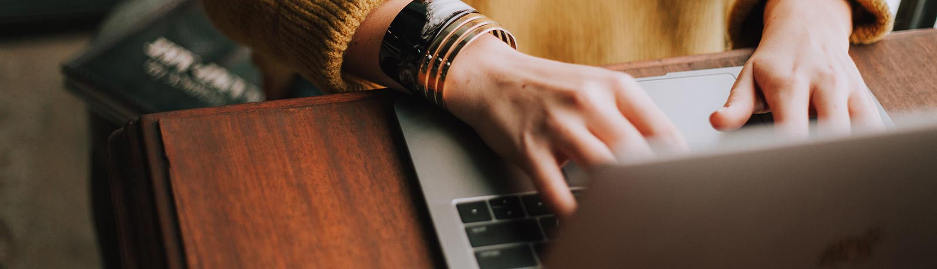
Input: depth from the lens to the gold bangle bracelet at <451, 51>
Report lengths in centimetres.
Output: 53.1
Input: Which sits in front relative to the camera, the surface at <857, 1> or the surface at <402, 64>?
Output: surface at <402, 64>
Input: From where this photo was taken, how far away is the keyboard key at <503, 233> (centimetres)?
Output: 45.3
